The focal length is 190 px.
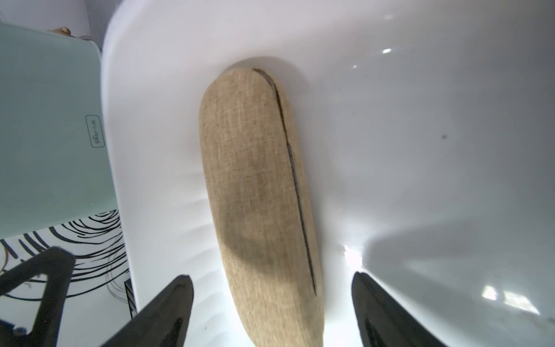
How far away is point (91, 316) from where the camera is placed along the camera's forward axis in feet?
1.407

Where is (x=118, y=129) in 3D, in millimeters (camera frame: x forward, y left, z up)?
(121, 96, 26)

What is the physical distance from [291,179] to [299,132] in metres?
0.028

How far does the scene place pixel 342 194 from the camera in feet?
0.336

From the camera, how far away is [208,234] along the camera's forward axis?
0.172 metres

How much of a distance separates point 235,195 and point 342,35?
0.277 feet

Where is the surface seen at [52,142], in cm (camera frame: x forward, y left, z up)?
(23.6, 26.8, 3.4)

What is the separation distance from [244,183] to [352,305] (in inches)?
3.52

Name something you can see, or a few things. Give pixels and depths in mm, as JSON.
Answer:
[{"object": "tan case", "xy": [255, 180], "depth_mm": 97}]

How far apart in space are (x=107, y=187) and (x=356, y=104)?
344mm

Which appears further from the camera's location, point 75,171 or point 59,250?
point 75,171

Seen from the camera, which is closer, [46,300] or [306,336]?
[306,336]

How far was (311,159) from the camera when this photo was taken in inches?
4.30

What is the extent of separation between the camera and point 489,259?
72 mm

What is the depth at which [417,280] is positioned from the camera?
88 millimetres

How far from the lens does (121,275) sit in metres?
0.464

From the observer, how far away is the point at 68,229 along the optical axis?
384mm

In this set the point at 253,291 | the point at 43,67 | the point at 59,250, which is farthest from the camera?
the point at 43,67
